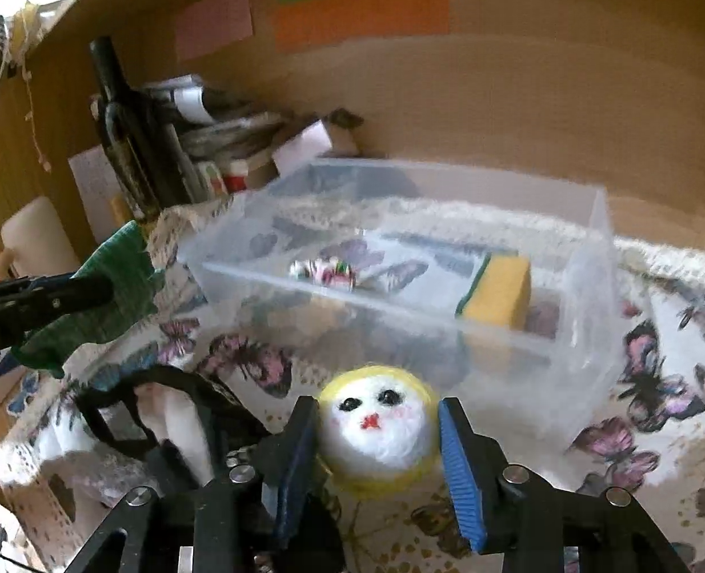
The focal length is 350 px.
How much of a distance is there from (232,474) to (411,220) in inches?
11.89

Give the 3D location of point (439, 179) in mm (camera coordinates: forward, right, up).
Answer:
(259, 66, 84)

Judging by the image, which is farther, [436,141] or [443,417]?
[436,141]

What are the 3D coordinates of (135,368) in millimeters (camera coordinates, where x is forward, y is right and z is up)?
(234, -171, -59)

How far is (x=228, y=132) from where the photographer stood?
329 mm

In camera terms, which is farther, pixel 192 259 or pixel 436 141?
pixel 436 141

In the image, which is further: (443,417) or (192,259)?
(192,259)

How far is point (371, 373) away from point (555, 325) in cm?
15.5

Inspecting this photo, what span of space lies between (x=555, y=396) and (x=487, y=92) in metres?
0.316

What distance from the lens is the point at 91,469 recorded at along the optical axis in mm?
159

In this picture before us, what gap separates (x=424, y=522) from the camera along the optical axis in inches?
5.09

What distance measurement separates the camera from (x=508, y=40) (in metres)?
0.265

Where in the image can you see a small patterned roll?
(325, 273)

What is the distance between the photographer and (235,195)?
0.356 metres

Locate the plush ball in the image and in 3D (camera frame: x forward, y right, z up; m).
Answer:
[379,435], at (0.100, 0.008, -0.045)

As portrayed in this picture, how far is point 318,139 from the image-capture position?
1.126 feet

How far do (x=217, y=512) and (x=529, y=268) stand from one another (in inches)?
8.06

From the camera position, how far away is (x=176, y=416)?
11.8 centimetres

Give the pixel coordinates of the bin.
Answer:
(584, 264)

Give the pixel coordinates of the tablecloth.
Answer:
(699, 401)

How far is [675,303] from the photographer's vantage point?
0.602ft
